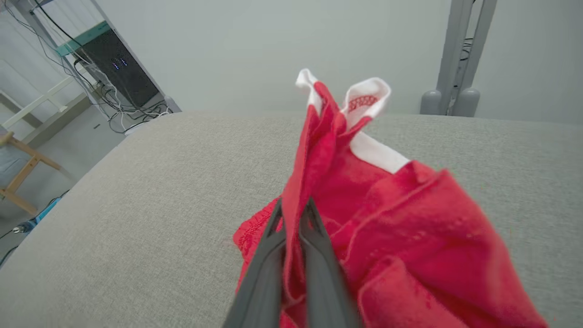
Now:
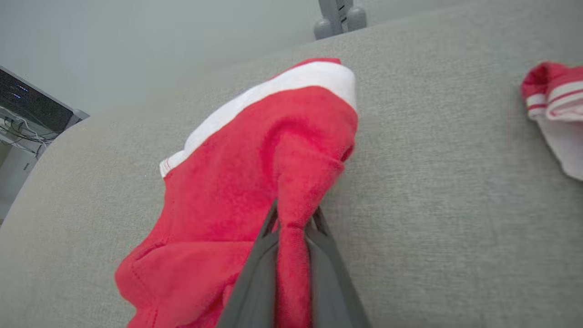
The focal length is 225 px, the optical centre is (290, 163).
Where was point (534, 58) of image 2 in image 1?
out of view
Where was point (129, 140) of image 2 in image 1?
[243, 161]
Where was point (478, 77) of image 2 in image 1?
out of view
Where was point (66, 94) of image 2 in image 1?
[164, 82]
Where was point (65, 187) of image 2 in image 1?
[169, 181]
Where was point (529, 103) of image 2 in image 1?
out of view
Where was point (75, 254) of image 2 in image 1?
[175, 258]
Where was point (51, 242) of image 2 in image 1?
[147, 232]
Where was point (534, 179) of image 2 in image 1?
out of view
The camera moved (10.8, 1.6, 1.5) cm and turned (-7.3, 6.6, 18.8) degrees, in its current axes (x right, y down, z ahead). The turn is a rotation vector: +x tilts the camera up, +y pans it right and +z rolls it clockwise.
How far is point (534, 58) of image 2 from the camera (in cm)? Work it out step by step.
Match in image 1: out of view, so can't triangulate
Estimated depth ≈ 15.8 cm
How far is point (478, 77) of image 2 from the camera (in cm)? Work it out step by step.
Match in image 1: out of view, so can't triangulate
Estimated depth ≈ 16.4 cm
